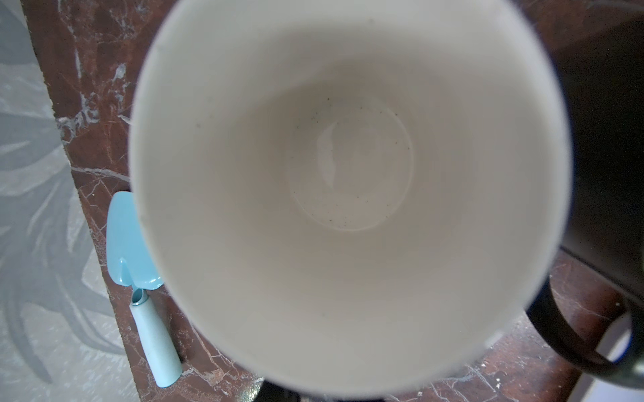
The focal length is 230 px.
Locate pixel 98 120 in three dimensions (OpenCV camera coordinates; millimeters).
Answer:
(-194, -65, 196)

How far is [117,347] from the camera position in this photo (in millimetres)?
340

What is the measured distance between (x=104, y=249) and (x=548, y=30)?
0.393m

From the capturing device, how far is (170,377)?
0.247 metres

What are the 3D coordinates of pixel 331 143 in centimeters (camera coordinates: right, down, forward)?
(0.6, -2.9, 12.3)

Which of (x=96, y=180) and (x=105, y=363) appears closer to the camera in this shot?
(x=96, y=180)

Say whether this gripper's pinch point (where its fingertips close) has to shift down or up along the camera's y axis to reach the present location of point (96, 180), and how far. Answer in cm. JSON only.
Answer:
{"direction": "up", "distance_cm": 6.9}

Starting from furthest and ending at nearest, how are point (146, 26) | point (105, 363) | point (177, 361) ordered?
point (105, 363)
point (177, 361)
point (146, 26)

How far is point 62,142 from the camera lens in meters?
0.214

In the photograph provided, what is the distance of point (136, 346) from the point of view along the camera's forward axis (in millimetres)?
282

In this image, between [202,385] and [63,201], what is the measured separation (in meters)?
0.265

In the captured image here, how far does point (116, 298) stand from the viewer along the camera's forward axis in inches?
10.41

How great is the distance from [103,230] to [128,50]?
17.1 cm

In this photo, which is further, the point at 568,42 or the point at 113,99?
the point at 113,99

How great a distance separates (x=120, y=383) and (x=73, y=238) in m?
0.220

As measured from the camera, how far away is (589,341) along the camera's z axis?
0.146 meters

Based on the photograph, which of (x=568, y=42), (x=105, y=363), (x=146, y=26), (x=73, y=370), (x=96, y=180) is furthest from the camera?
(x=105, y=363)

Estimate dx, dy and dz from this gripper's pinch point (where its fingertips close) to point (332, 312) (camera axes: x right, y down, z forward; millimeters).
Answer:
(5, -17, -22)

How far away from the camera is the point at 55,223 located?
10.39 inches

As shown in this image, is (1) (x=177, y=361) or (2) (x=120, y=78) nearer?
(2) (x=120, y=78)

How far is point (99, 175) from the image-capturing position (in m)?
0.215

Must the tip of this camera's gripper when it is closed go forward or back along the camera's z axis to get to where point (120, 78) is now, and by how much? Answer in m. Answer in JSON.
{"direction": "forward", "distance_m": 0.085}

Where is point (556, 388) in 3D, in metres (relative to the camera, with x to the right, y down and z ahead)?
(0.169, 0.126, 0.162)

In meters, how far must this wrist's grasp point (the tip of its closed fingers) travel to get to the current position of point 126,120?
0.220

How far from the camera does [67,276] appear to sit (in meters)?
0.279
